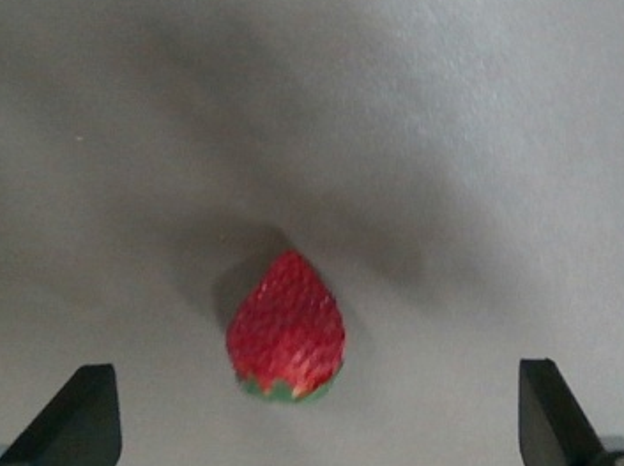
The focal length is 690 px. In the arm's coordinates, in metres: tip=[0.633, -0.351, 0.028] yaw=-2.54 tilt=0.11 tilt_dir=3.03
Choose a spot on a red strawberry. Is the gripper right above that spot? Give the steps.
Red strawberry: at (287, 327)
Going straight down, the gripper lands at: (318, 369)
Gap right in the picture ≈ -0.008 m
Gap up in the picture ≈ 0.011 m
Picture right, in the arm's axes = (cos(yaw), sin(yaw)) = (cos(-2.54), sin(-2.54)) = (-0.824, -0.566)
Picture up, in the arm's axes = (-sin(yaw), cos(yaw)) = (0.566, -0.824)
Move = gap right · picture right + gap up · picture up = -0.008 · (-0.824, -0.566) + 0.011 · (0.566, -0.824) = (0.013, -0.005) m
New position = tip + move = (0.633, -0.351) + (0.013, -0.005) = (0.646, -0.356) m
Length of the move = √(0.013² + (-0.005)²) = 0.014 m
Lined up (within 0.02 m)? 0.014 < 0.02, so yes
